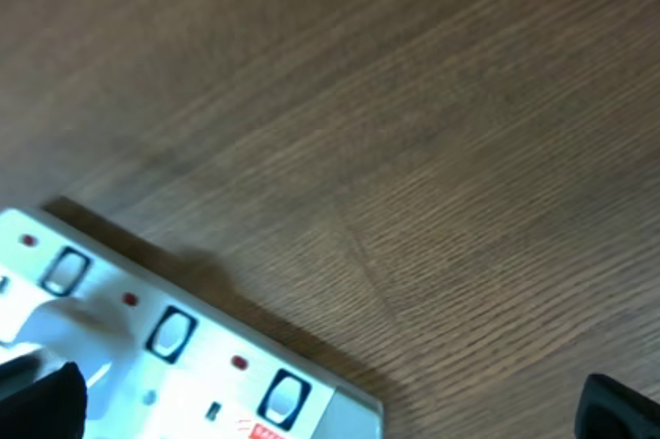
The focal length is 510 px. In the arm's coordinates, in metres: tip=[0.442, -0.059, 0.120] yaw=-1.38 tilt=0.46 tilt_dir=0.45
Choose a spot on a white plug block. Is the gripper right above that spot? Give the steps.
White plug block: pixel (236, 417)
Spot straight below the gripper: (370, 294)
Gap right in the picture ≈ -0.052 m
Gap up in the picture ≈ -0.048 m
Picture right, in the arm's axes = (cos(yaw), sin(yaw)) = (cos(-1.38), sin(-1.38)) = (0.190, -0.982)
Picture up, in the arm's axes = (-sin(yaw), cos(yaw)) = (0.982, 0.190)
Move = gap right · picture right + gap up · picture up = -0.052 · (0.190, -0.982) + (-0.048) · (0.982, 0.190) = (-0.057, 0.042) m
Target = tip + move = (0.442, -0.059) + (-0.057, 0.042) = (0.385, -0.017) m
Length of the move = √((-0.057)² + 0.042²) = 0.071 m
Lined up (within 0.02 m)? 0.071 ≥ 0.02, so no
